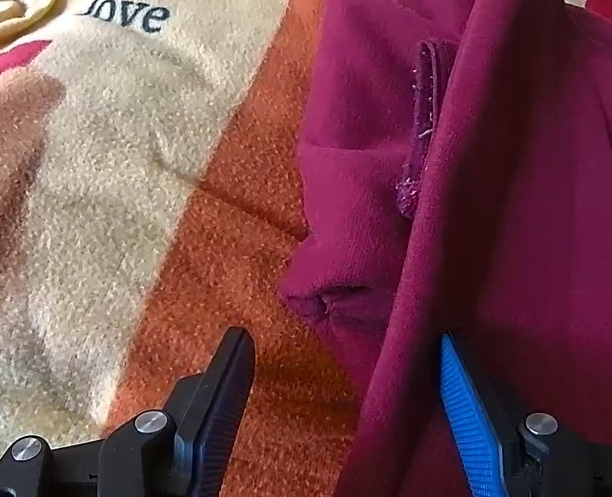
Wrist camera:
Between the patchwork fleece blanket near <79, 170> and the spot at <407, 69>, the distance is 12.7 centimetres.
Of the spot at <350, 280> and the spot at <407, 69>, the more distant from the viewpoint is the spot at <407, 69>.
The patchwork fleece blanket near <79, 170> appears at a camera distance of 13.5 centimetres.
A string stretched from the spot at <7, 133> to the spot at <350, 280> would measure 13.4 centimetres.
From the spot at <82, 377> to the spot at <149, 265> it is 4.2 centimetres.
The spot at <487, 483> is at a depth of 7.0 centimetres.
